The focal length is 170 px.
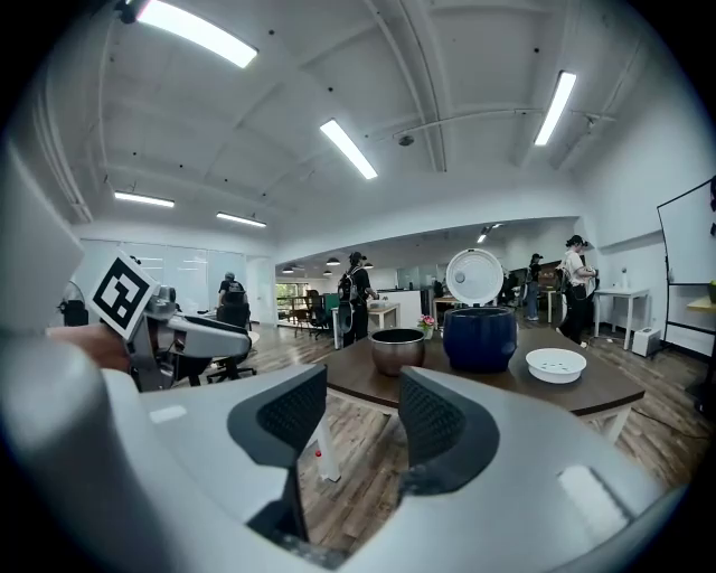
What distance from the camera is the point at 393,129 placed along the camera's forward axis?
2097 mm

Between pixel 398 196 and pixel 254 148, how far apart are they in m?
2.975

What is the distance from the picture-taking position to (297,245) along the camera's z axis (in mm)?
4813

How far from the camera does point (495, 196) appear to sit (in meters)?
2.452

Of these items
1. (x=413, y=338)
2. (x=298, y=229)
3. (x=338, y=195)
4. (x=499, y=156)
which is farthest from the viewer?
(x=298, y=229)

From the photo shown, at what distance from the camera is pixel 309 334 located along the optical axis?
4.096m

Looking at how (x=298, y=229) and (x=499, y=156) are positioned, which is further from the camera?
(x=298, y=229)

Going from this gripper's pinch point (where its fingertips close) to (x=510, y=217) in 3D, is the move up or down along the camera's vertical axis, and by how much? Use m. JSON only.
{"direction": "up", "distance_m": 1.259}

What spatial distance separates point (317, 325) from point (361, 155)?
3.257m

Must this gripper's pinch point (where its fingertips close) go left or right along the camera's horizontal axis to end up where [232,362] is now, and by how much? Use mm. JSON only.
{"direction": "left", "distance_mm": 1164}

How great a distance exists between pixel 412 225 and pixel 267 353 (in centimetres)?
370.1

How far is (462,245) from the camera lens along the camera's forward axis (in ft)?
15.300

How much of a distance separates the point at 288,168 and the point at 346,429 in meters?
4.228

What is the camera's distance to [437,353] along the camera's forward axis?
2.379ft

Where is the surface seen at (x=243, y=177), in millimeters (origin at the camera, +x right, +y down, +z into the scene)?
(-2588, -2350, 2887)

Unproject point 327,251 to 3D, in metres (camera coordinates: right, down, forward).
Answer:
(-0.895, -0.871, 4.291)

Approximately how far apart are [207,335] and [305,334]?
4.350m

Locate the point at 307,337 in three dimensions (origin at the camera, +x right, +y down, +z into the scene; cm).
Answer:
(-127.4, 122.9, 374.8)

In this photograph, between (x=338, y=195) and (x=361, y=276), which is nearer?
(x=361, y=276)

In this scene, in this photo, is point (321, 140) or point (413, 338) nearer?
point (413, 338)

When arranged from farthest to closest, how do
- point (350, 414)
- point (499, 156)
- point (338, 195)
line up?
point (338, 195) → point (499, 156) → point (350, 414)

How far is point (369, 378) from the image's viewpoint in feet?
1.854

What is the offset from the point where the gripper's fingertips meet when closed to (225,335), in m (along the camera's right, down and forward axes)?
(-0.143, 0.003, 0.046)

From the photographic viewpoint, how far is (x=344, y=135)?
5.079 ft

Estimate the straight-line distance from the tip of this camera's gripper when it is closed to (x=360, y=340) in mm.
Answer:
977

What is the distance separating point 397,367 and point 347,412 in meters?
1.109

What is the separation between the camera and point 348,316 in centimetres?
235.8
